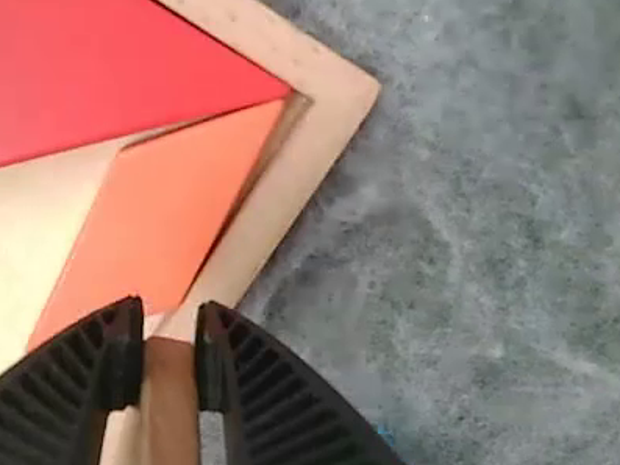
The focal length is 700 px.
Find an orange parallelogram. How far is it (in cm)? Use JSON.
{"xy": [167, 211], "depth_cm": 14.1}
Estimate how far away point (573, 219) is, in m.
0.151
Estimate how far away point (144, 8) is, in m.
0.131
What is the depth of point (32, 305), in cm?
15.5
